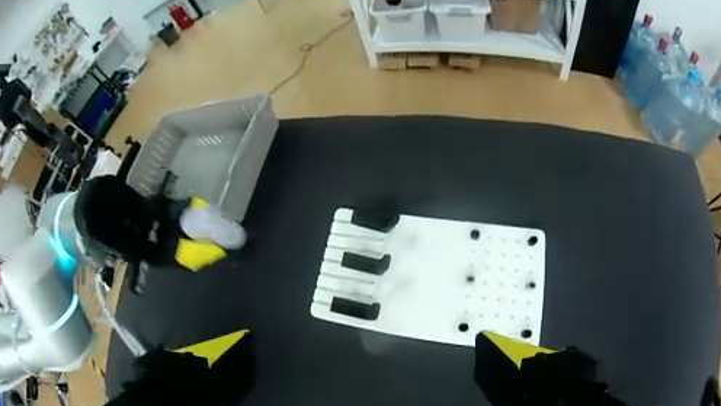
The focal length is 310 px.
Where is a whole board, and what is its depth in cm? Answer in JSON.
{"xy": [497, 284], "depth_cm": 35.9}
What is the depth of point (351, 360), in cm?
36.6
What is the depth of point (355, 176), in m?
0.470
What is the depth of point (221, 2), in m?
2.794
